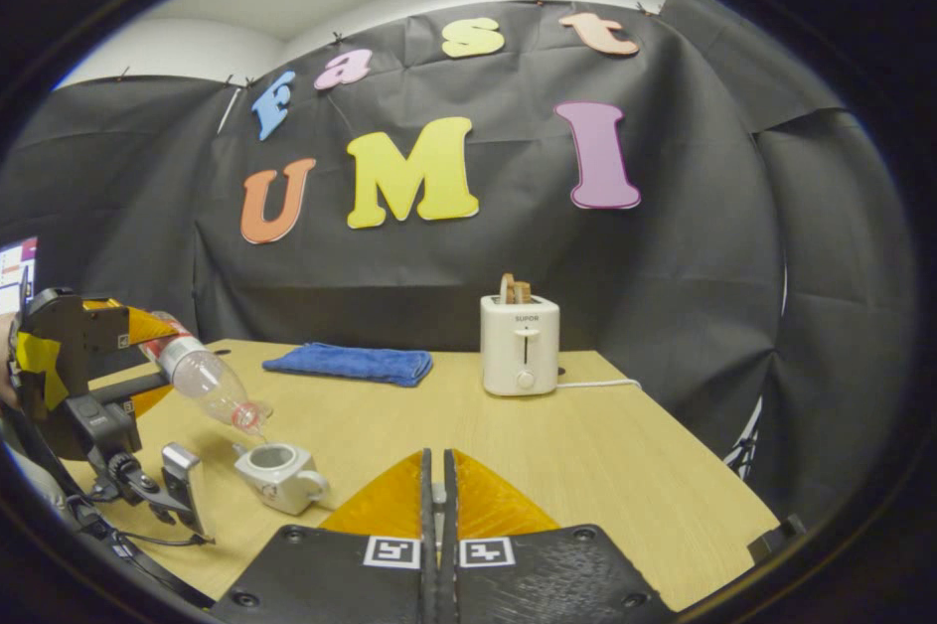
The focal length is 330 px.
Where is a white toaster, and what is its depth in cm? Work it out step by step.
Pixel: (520, 343)
Edges: (480, 345), (558, 345)
Apparent size = 558 - 480 = 78 px
Physical size ≈ 13.2 cm
Depth = focal length * physical size / apparent size = 330 * 13.2 / 78 = 55.8 cm
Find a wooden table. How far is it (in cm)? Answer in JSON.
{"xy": [597, 464], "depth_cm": 31.3}
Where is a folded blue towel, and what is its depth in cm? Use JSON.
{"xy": [348, 363], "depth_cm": 68.5}
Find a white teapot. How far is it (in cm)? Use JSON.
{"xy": [281, 475], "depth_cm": 22.4}
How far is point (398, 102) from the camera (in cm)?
74.1
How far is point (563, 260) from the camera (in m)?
0.705
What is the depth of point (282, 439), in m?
0.400
